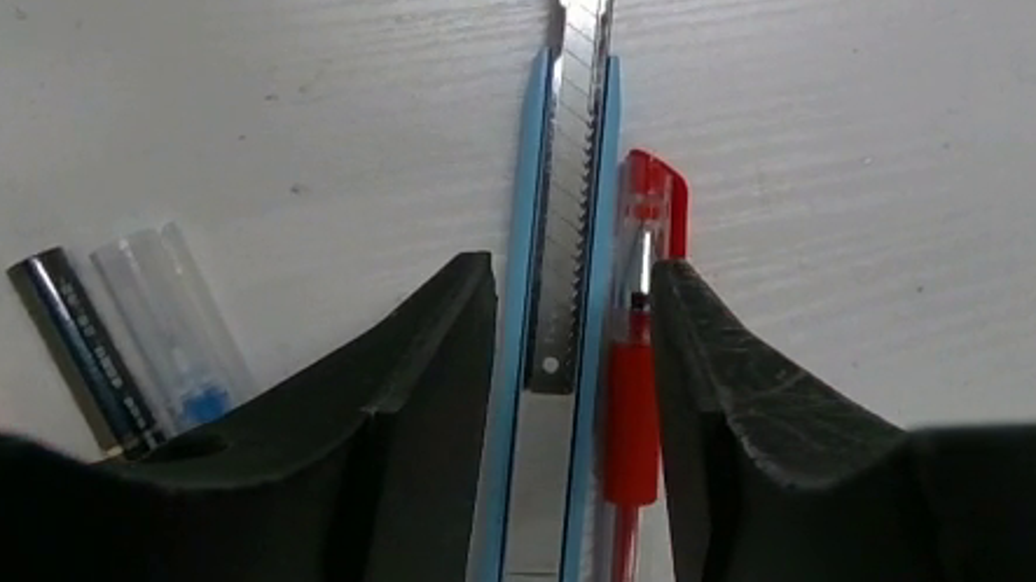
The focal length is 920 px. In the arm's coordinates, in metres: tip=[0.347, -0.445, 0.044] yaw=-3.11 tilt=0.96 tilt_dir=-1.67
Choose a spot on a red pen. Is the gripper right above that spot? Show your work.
Red pen: at (653, 225)
Spot straight below the gripper: (550, 267)
Offset right in the image ≈ 0.019 m
Offset up in the image ≈ 0.007 m
Image right, in the arm's axes = (cos(yaw), sin(yaw)) = (cos(-3.11), sin(-3.11)) = (-1.000, -0.032)
Image up, in the arm's axes = (-sin(yaw), cos(yaw)) = (0.032, -1.000)
Move = offset right * image right + offset up * image up = 0.019 * (-1.000, -0.032) + 0.007 * (0.032, -1.000) = (-0.019, -0.008) m
New position = tip + move = (0.347, -0.445) + (-0.019, -0.008) = (0.328, -0.453) m
Length of the move = sqrt((-0.019)^2 + (-0.008)^2) = 0.021 m
Lined up (within 0.02 m)? 0.021 >= 0.02, so no
